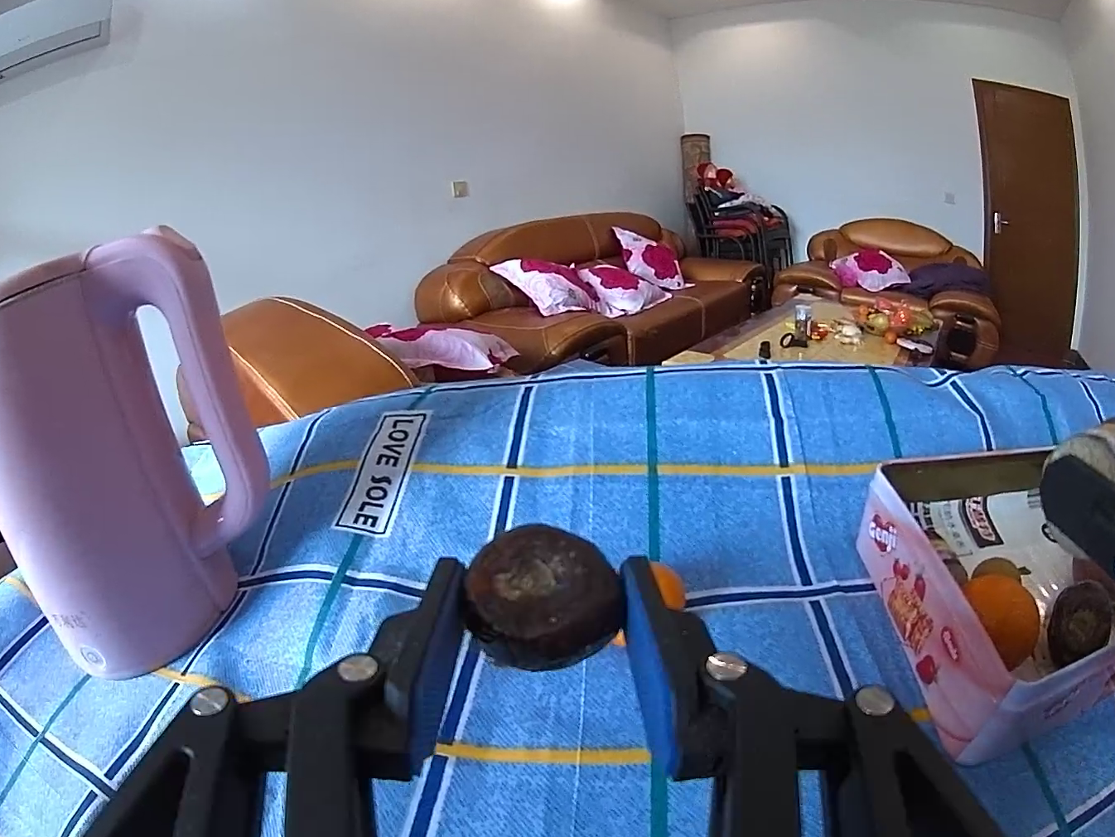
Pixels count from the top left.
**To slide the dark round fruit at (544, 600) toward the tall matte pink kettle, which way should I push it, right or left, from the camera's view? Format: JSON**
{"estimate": "left"}

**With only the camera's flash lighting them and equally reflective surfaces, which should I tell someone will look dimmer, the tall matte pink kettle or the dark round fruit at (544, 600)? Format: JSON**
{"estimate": "the tall matte pink kettle"}

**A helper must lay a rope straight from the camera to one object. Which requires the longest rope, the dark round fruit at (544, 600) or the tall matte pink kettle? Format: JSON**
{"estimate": "the tall matte pink kettle"}

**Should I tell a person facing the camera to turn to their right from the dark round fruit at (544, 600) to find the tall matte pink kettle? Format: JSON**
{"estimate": "yes"}

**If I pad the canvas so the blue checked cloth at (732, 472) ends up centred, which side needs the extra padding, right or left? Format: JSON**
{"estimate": "right"}

